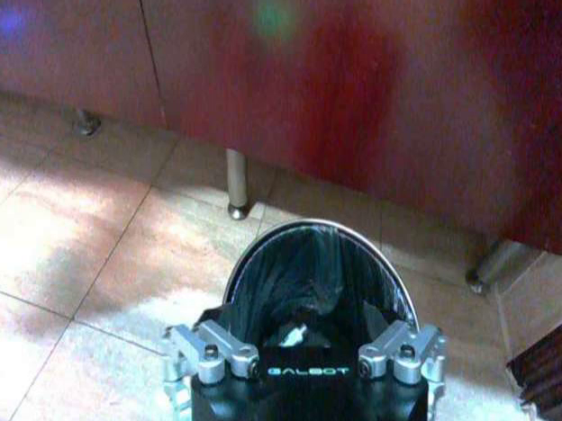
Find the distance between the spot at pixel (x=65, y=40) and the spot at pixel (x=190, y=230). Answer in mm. About 404 mm.
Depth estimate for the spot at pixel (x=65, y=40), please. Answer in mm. About 584 mm.
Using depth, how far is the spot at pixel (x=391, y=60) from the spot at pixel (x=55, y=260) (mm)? About 824 mm.
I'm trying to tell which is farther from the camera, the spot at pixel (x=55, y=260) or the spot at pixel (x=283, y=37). The spot at pixel (x=55, y=260).
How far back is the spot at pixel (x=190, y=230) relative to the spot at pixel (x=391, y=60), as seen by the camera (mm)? About 350 mm.
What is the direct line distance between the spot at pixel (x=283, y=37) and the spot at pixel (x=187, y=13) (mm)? About 164 mm.
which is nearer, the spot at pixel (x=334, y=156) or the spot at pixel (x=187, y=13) The spot at pixel (x=187, y=13).
